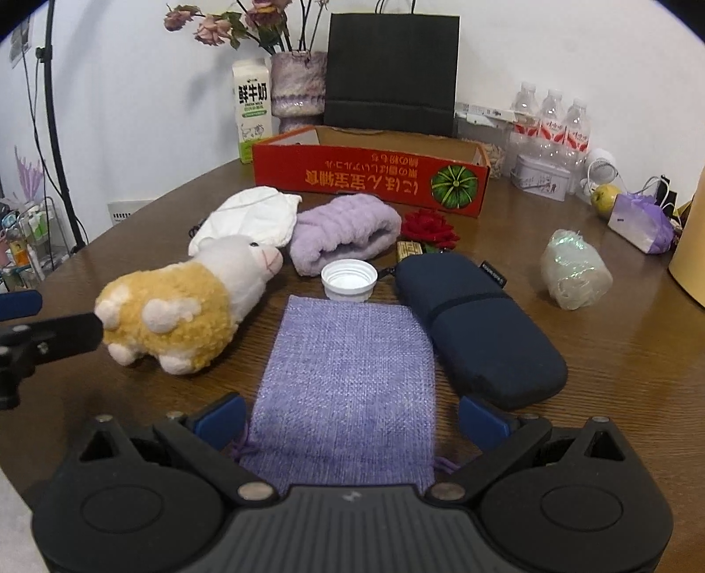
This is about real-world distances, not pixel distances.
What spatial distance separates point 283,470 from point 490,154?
2.045ft

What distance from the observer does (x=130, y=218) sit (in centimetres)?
39.8

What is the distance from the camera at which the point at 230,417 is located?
0.360 feet

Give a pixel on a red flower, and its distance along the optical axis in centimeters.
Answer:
[430, 229], 28.8 centimeters

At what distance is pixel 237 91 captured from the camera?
50.4 centimetres

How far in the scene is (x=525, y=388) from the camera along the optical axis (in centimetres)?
14.6

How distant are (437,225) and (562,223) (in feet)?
0.899

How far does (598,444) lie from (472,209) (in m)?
0.361

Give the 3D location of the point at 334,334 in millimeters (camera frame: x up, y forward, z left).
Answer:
(-10, 204, 12)

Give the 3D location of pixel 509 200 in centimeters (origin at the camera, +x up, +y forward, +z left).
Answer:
(18.8, 45.9, -24.9)

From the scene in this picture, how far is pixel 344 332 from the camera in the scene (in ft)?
0.674

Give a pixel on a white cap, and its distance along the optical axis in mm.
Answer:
[348, 278], 236 mm

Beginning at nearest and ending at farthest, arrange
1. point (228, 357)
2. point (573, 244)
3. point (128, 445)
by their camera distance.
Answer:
1. point (128, 445)
2. point (228, 357)
3. point (573, 244)

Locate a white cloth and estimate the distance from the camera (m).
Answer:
(251,216), 0.266 m

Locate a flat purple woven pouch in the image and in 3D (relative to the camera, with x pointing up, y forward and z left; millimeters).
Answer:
(348, 379), at (-34, 178, 3)

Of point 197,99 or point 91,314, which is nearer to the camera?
point 91,314

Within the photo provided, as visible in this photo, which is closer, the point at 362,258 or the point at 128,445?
the point at 128,445

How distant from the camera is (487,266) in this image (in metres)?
0.230

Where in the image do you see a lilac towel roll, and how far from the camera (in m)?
(344, 234), 0.245 m

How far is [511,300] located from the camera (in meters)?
0.199

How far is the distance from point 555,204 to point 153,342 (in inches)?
24.44

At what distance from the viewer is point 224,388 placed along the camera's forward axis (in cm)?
17.6

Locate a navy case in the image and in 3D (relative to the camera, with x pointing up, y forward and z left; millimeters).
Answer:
(476,326), at (-5, 176, -69)
